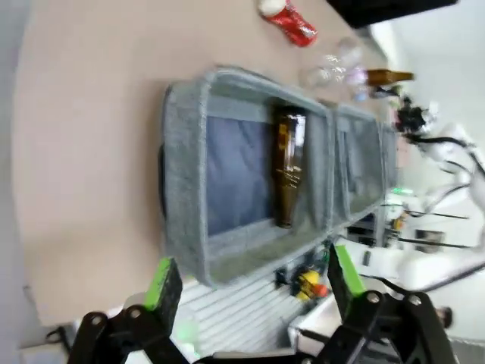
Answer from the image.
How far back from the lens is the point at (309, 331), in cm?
67.3 centimeters

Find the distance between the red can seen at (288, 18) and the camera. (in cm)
40.8 centimeters

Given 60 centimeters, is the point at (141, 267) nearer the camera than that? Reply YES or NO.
YES

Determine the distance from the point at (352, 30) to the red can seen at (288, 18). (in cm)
50.2 centimeters

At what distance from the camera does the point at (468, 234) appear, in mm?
2163 millimeters

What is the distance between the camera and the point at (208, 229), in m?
0.353 meters

